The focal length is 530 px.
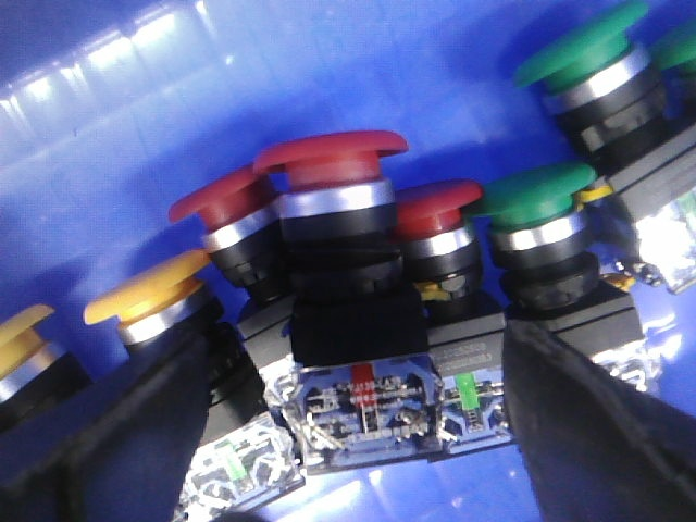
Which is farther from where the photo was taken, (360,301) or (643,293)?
(643,293)

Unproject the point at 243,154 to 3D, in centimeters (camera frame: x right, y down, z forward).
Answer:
(-3.5, -2.7, 17.4)

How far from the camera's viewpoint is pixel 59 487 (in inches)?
2.47

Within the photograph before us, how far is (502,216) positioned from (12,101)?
0.514ft

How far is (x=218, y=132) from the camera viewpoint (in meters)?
0.173

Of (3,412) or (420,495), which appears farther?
(420,495)

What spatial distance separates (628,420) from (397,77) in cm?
13.0

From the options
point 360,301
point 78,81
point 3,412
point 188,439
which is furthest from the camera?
point 78,81

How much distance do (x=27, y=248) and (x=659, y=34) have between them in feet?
0.698

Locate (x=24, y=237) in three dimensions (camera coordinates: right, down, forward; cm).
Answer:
(-10.4, 0.0, 17.3)

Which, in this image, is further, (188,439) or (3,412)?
(3,412)

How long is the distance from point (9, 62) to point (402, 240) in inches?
5.37

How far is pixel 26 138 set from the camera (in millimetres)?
172

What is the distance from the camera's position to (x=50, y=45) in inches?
6.69

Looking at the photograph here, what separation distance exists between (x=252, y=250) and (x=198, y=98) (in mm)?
58

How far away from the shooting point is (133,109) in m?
0.172

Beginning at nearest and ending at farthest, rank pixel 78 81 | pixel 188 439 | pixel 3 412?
1. pixel 188 439
2. pixel 3 412
3. pixel 78 81

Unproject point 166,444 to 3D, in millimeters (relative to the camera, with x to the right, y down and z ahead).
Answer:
(-31, 35, 91)

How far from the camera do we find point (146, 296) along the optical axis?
0.146 metres

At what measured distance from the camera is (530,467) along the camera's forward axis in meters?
0.099

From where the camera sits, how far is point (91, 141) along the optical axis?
6.79 inches

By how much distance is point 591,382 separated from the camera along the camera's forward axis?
8.1 centimetres

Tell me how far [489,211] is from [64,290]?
136mm
